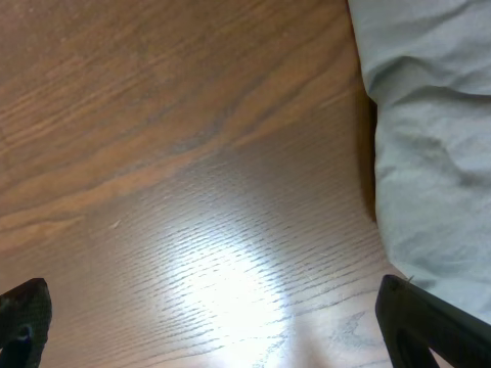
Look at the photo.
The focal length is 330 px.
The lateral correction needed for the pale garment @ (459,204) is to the right.
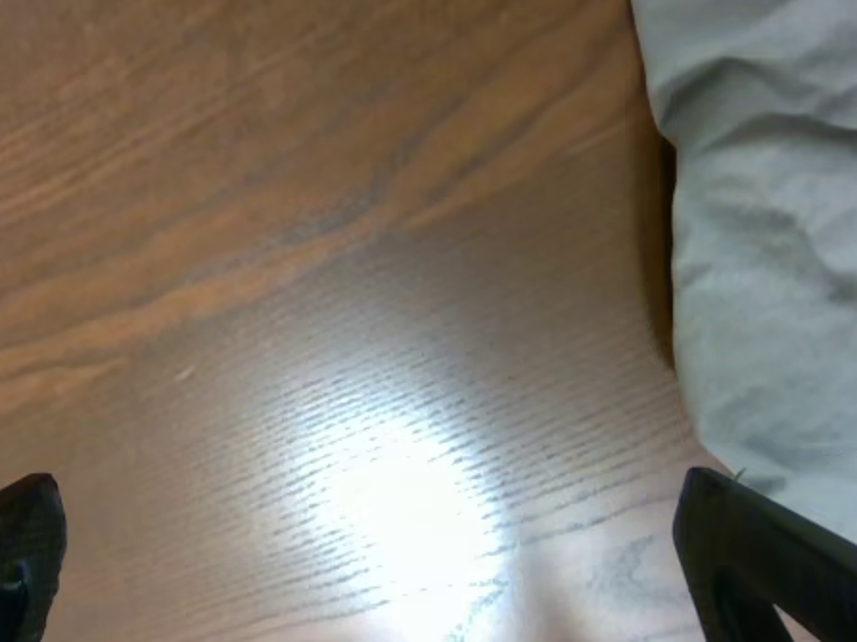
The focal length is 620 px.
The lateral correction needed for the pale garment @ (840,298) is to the right.
